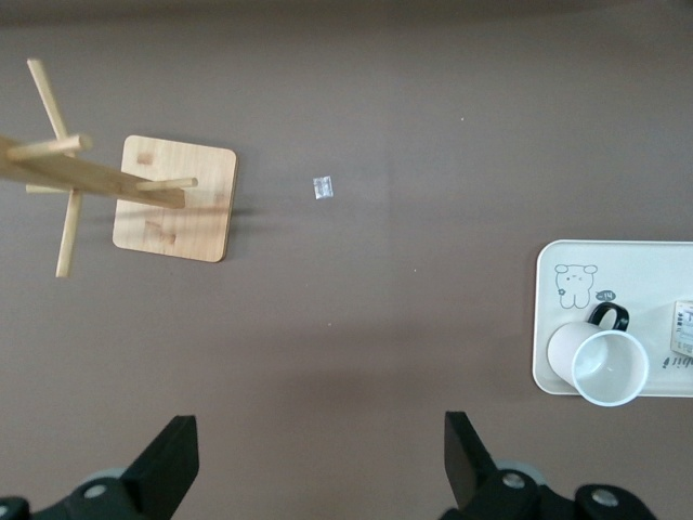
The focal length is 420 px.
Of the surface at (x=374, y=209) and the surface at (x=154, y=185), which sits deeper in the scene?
the surface at (x=374, y=209)
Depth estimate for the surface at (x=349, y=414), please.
about 24.0 in
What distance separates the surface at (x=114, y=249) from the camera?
about 23.9 in
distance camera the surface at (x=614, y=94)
about 22.7 in
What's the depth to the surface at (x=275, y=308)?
about 23.8 in
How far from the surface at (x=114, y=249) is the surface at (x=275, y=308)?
about 9.9 in
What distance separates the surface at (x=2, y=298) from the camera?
about 24.2 in
